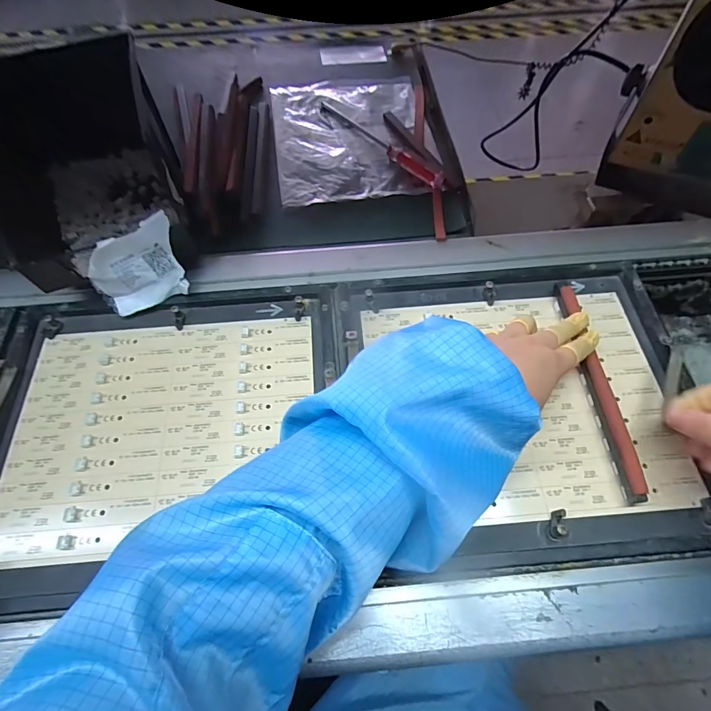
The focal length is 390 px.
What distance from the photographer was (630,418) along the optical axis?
1.124ft

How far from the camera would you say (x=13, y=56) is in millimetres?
385

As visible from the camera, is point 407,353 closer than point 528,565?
Yes

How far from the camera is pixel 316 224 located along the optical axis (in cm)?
46.3

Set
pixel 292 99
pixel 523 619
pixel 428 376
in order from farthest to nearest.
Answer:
pixel 292 99 → pixel 523 619 → pixel 428 376

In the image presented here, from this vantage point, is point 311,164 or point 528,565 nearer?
point 528,565

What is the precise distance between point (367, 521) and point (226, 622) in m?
0.074

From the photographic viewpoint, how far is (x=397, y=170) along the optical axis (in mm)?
497

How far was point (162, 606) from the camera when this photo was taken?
0.478ft

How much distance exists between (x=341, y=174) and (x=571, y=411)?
36.8cm

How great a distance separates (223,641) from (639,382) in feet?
1.269

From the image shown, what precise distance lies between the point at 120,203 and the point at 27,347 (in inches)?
7.29

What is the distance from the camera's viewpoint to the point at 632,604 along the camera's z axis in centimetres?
25.9

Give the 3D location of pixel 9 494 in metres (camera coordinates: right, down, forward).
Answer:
(-0.285, 0.116, 0.309)

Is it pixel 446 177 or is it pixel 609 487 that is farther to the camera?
pixel 446 177

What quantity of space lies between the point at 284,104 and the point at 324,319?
1.164ft

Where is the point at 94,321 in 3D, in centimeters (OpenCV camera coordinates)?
(-27.2, -3.4, 40.6)

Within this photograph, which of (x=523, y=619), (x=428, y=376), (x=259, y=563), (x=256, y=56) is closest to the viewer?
(x=259, y=563)

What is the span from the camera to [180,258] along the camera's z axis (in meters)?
0.376

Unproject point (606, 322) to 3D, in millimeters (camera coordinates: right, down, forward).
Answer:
(248, -31, 392)

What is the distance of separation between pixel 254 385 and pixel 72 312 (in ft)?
0.695

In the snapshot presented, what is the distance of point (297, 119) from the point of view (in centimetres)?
54.7

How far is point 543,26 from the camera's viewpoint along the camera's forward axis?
608mm
